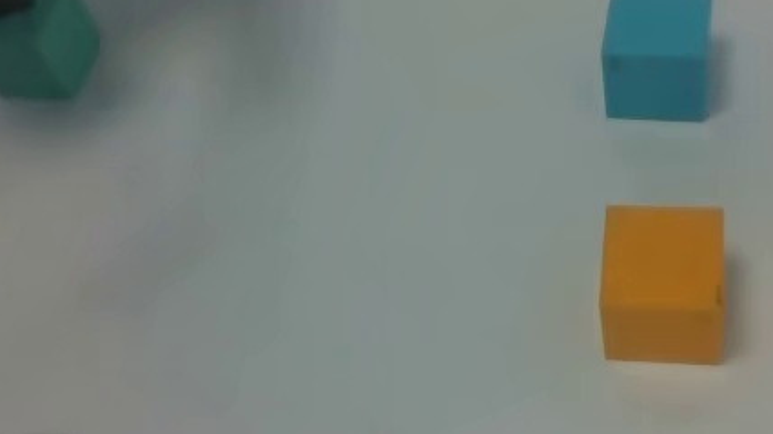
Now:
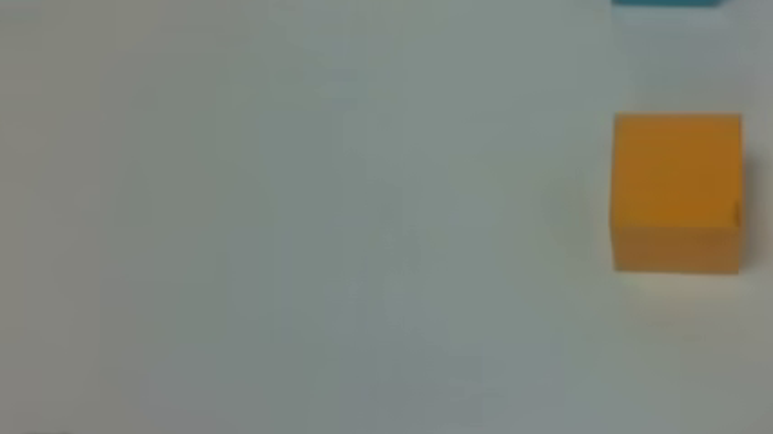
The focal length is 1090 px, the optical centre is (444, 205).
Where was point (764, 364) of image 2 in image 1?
out of view
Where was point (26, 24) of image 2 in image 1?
[62, 124]
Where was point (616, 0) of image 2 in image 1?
[610, 114]
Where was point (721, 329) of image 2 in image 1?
[706, 412]
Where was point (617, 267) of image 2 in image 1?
[608, 355]
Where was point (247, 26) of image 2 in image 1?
[268, 129]
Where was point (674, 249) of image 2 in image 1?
[661, 333]
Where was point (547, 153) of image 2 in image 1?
[543, 247]
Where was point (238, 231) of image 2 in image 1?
[250, 313]
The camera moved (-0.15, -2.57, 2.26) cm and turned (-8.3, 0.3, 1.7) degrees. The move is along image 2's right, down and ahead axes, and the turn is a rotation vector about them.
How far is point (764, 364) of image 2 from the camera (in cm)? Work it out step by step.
In image 1: out of view, so can't triangulate
Depth ≈ 33.1 cm
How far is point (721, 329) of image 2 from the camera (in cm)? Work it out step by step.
In image 1: (706, 412)
Lens distortion: small
With the camera's turn undone = (706, 412) rotated by (8.3, -0.3, -1.7) degrees = (699, 244)
Shift in y = 244 - 329 = -85 px
Pixels from centre = 244 - 205 = 39 px
Depth = (focal length · move down - pixels from centre · move ahead) / shift = (1090 · (-2.57) - 39 · 2.26) / (-85) = (-2801.3 - 88.14) / (-85) = -2889.44 / (-85) = 34.0 cm
